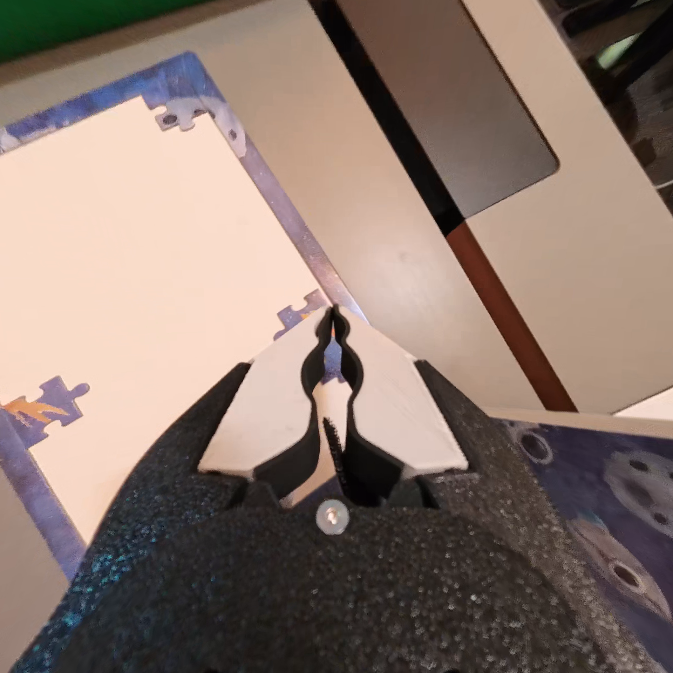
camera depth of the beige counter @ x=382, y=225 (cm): 19.4
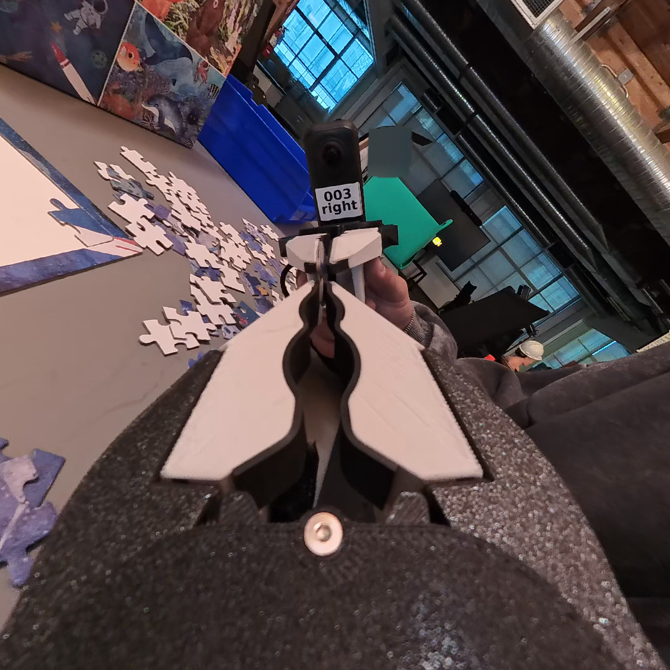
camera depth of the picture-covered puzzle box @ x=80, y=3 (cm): 27.9
